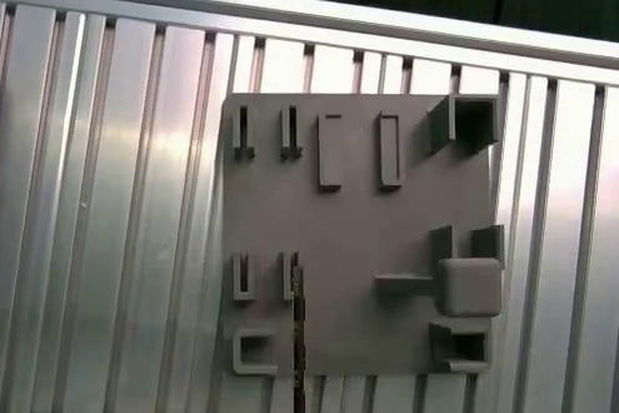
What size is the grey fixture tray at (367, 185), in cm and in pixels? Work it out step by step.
Real span ≈ 21.4 cm
Edges: (361, 374), (363, 96)
Span in the image = √((363 - 361)² + (374 - 96)²) = 278 px
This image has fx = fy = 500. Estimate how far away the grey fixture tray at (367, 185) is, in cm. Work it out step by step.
Distance from the camera = focal length · real span / span in the image = 500 · 21.4 / 278 = 38.5 cm
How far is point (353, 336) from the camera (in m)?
0.38
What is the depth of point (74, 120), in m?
0.38
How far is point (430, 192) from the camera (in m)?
0.38
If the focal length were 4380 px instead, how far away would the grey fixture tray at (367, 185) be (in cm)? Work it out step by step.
Distance from the camera = focal length · real span / span in the image = 4380 · 21.4 / 278 = 337.2 cm
